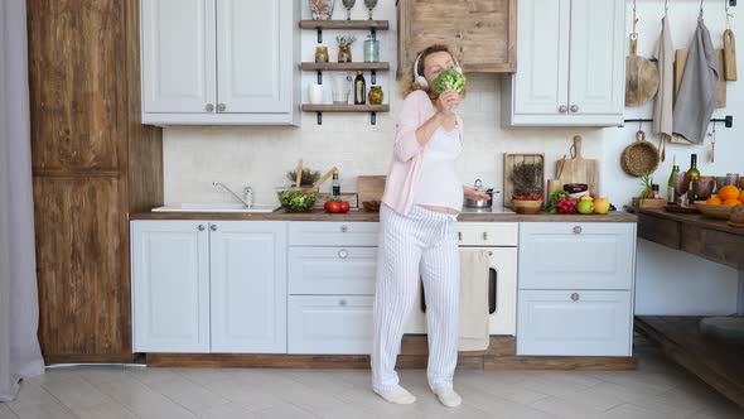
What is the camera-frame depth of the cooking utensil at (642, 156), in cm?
391.6
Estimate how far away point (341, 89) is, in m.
3.91
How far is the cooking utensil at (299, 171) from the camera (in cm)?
384.3
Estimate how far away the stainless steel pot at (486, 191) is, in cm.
378.3
